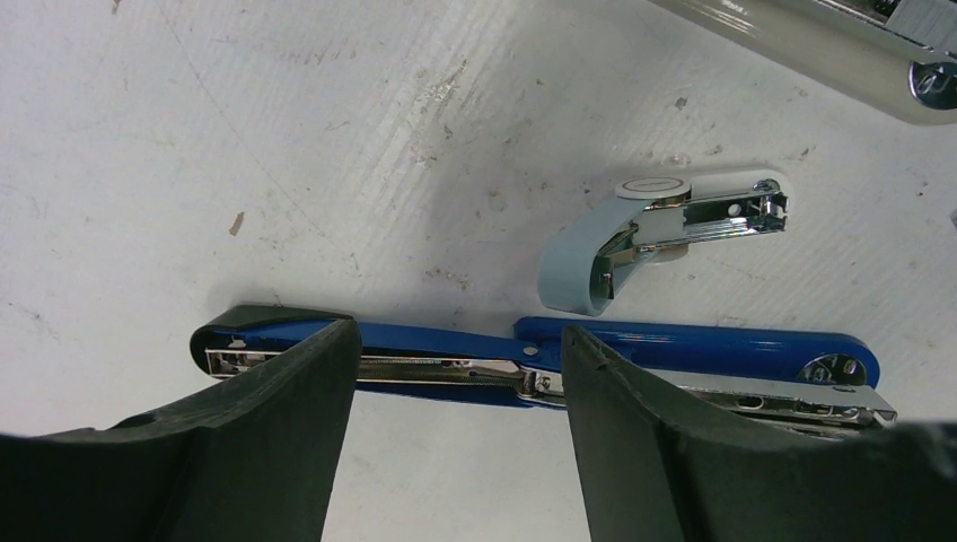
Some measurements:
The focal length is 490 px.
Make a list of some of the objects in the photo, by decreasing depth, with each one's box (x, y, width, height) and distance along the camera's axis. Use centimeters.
- blue stapler: [191, 305, 705, 132]; 19.8 cm
- blue stapler: [537, 167, 254, 149]; 13.2 cm

